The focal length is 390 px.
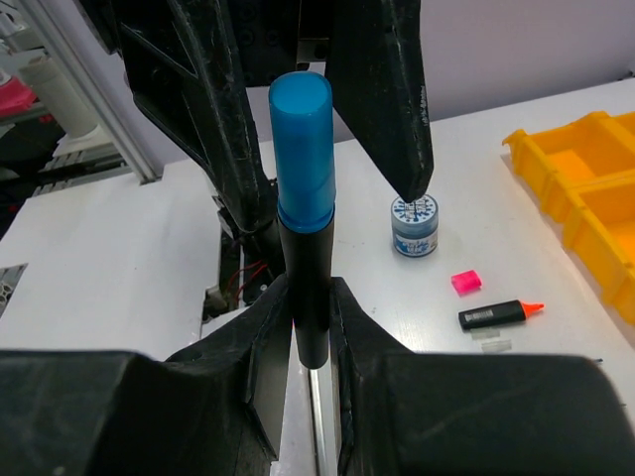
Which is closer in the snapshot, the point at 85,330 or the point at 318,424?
the point at 318,424

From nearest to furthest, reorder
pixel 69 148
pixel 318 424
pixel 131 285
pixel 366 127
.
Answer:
pixel 366 127
pixel 318 424
pixel 131 285
pixel 69 148

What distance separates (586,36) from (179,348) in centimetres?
89.4

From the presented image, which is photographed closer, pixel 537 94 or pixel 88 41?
pixel 88 41

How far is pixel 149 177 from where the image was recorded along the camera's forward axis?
2.648ft

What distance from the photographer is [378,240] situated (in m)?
0.594

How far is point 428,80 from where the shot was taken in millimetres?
752

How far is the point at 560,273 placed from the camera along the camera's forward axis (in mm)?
500

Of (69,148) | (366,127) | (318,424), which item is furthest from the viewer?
(69,148)

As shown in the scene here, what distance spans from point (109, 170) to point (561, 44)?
97.2 centimetres

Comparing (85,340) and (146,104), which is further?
(85,340)

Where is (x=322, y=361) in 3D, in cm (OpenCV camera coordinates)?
(-0.1, 5.3, 16.4)

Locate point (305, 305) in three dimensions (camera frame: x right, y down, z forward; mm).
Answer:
(-7, 25, 137)

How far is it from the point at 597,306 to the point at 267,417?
0.511 metres

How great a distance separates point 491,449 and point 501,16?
2.695 feet

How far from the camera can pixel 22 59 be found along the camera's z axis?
2.949 ft

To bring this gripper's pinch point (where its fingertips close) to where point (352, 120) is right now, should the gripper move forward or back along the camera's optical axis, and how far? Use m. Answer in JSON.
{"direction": "back", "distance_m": 0.019}

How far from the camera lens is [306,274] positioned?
0.125 meters

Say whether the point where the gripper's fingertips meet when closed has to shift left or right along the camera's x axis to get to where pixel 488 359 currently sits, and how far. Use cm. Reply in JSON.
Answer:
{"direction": "right", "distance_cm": 2.0}

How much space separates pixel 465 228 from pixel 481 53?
0.372 m

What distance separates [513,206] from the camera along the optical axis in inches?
23.15

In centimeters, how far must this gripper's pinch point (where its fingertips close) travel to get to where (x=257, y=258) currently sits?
45.9

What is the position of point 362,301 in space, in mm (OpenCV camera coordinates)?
(50, 91, 529)

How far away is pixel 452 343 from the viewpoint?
18.36 inches

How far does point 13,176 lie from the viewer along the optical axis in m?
2.493

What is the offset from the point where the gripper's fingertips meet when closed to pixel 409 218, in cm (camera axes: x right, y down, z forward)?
(11.7, -4.1, 37.1)

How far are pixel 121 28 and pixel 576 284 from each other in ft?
1.780
